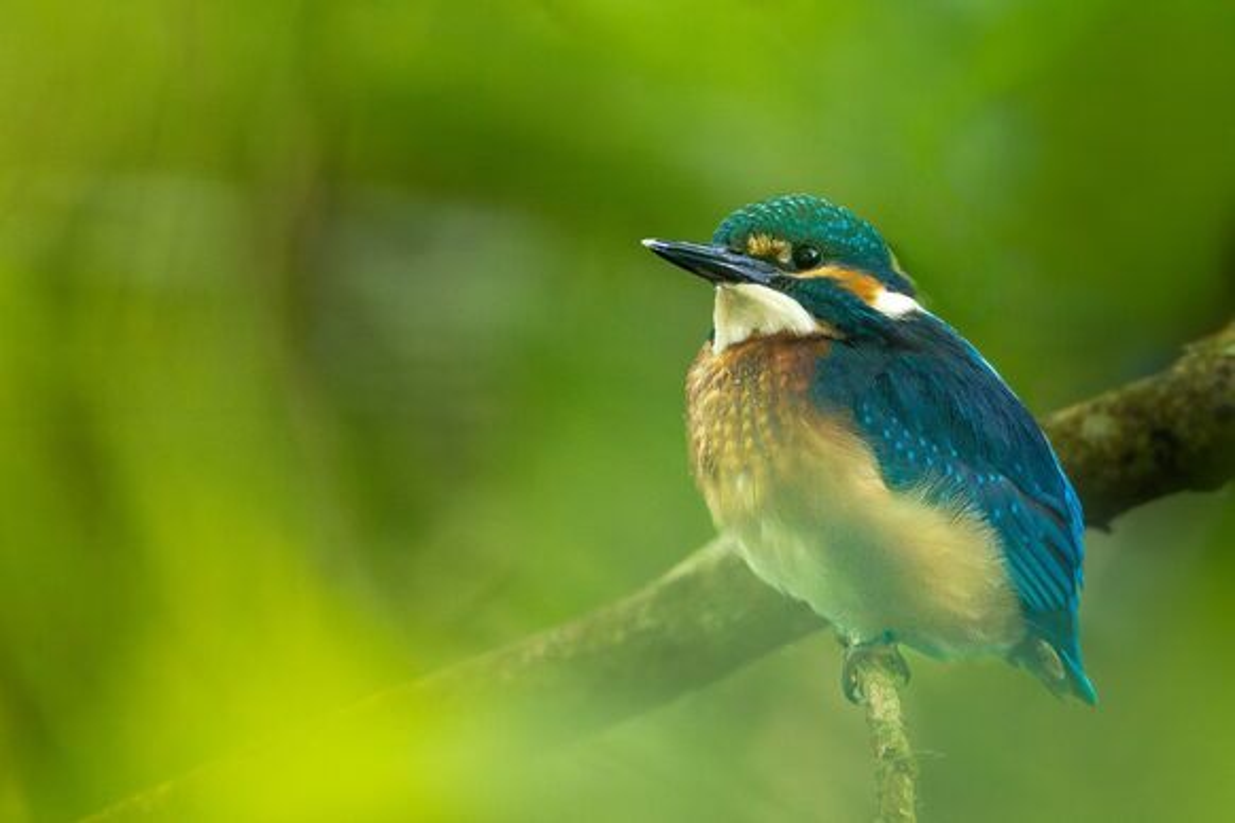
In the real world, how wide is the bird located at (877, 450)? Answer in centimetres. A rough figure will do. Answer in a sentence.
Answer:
The bird located at (877, 450) measures 6 cm across.
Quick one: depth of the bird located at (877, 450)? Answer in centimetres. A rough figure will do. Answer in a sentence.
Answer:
The picture puts the bird located at (877, 450) at a depth of 60 cm.
